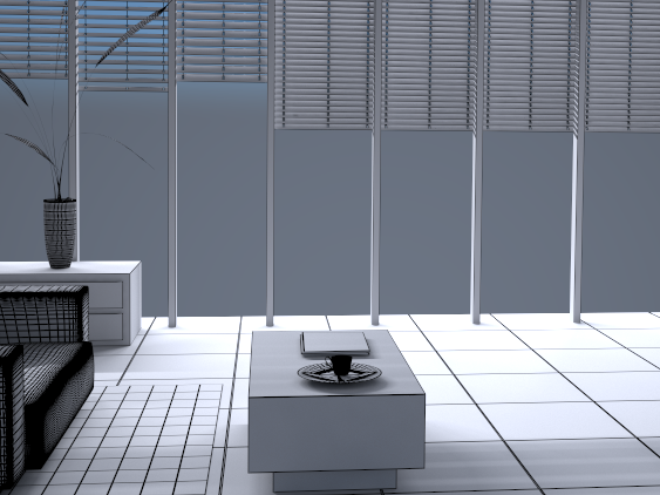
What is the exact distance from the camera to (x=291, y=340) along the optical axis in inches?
188

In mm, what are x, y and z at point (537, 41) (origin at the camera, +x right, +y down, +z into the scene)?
(1462, -1449, 7147)

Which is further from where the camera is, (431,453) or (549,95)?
(549,95)

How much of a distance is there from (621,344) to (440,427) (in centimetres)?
225

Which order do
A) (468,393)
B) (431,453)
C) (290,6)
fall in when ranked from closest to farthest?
1. (431,453)
2. (468,393)
3. (290,6)

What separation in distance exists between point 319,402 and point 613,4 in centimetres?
452

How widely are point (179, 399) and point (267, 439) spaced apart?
1.51m

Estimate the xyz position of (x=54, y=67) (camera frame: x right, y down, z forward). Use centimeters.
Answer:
(-184, -121, 695)

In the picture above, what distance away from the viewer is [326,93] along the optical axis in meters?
7.08

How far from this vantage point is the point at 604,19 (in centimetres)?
716

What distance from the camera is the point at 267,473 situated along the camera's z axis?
13.6ft

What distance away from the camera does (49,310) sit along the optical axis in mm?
5116

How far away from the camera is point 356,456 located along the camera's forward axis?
385 cm

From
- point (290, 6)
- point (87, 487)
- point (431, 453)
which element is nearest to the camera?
point (87, 487)

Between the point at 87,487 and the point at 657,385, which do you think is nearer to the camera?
the point at 87,487

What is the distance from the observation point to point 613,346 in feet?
21.3

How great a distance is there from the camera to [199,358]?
615 centimetres

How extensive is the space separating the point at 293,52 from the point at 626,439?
11.9 feet

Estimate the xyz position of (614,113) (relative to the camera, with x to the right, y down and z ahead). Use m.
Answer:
(2.03, -0.95, 7.22)

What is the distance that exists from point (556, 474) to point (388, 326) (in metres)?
3.04

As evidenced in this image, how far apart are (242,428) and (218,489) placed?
0.78m

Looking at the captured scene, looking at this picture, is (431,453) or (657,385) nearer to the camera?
(431,453)

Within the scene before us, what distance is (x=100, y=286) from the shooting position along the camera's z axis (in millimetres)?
6423
